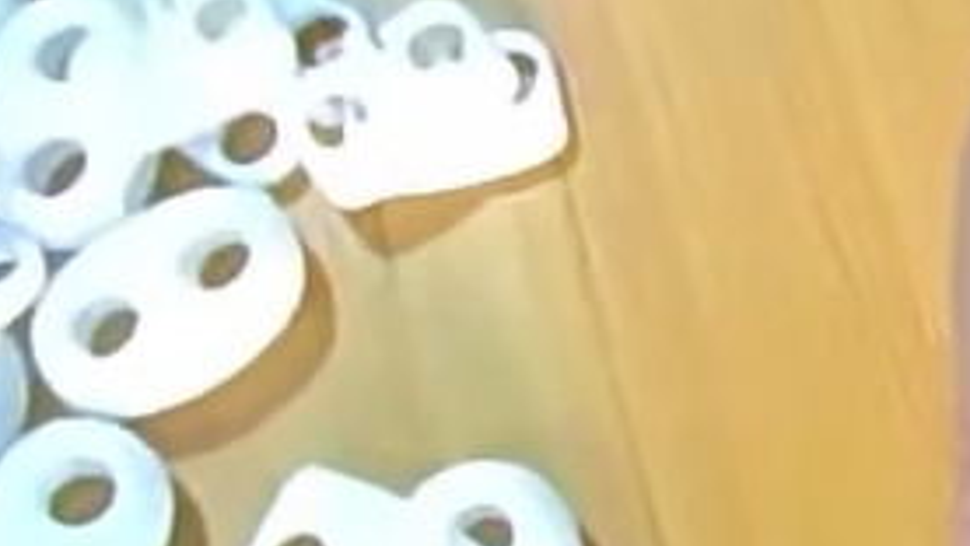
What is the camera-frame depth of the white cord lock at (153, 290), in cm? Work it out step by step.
Edge pixels: (39, 373), (302, 241)
Physical size parallel to the image plane: about 2.3 cm
Apparent size = sqrt((302 - 39)^2 + (373 - 241)^2) = 294 px
Focal length: about 2410 px
Depth = focal length * physical size / apparent size = 2410 * 2.3 / 294 = 18.9 cm
